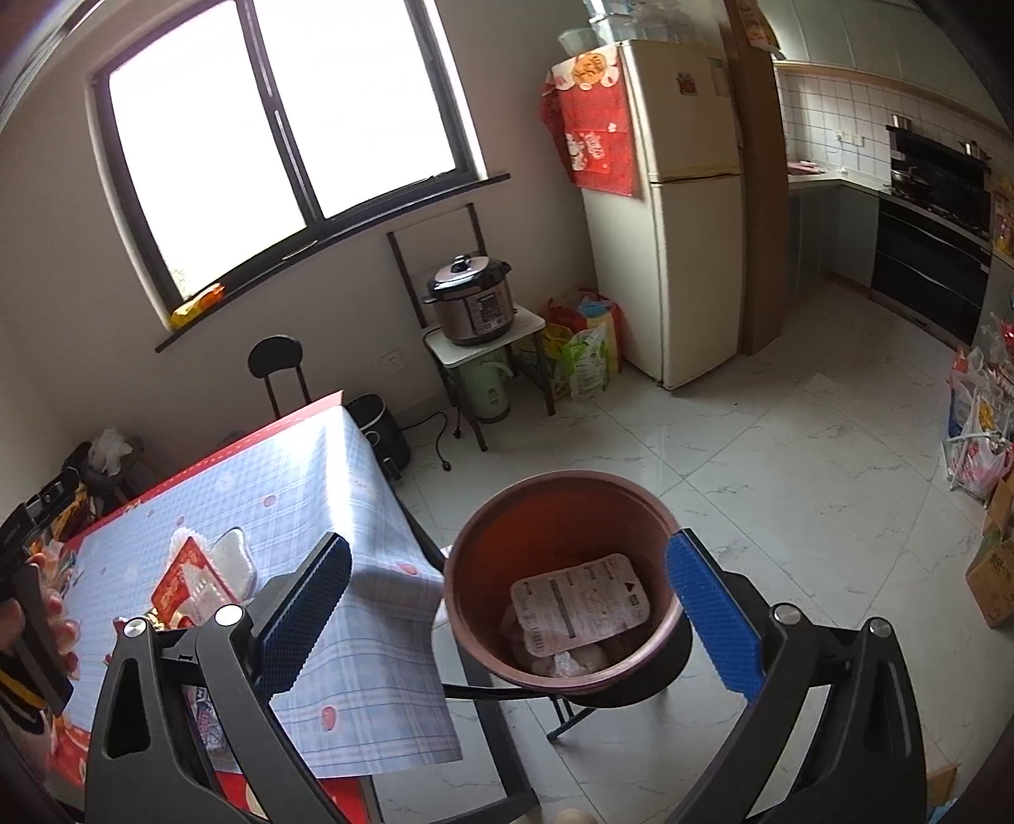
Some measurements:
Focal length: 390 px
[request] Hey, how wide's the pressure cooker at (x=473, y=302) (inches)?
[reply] 10.6 inches.
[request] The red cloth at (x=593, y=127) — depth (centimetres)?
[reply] 106.2 centimetres.
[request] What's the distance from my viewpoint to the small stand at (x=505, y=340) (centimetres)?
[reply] 130.7 centimetres.
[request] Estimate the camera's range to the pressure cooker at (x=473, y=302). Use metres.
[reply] 1.196 metres.
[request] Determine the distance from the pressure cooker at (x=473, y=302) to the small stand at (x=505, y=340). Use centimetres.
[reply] 18.3 centimetres.
